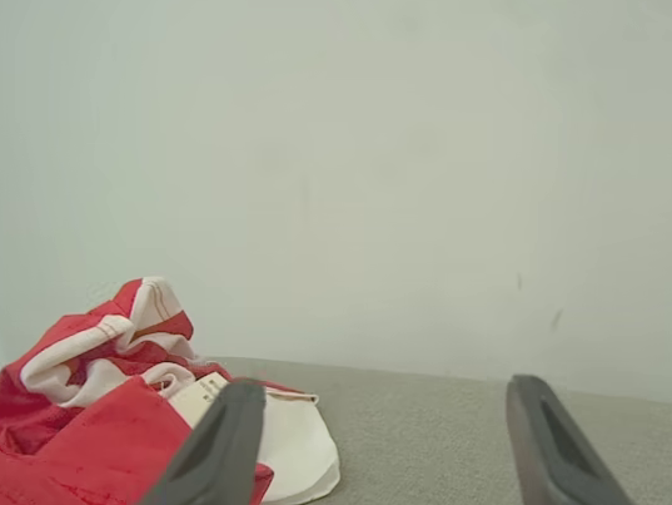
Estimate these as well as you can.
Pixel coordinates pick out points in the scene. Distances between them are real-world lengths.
distance from the spot at pixel (472, 45) to the spot at pixel (198, 486):
0.514 meters
closer one (the spot at pixel (472, 45), the spot at pixel (198, 486)):
The spot at pixel (198, 486)
depth excess of the spot at pixel (6, 35) over the spot at pixel (203, 442):
0.757 meters
3D dist the spot at pixel (51, 192) to the spot at pixel (323, 43):
0.471 meters
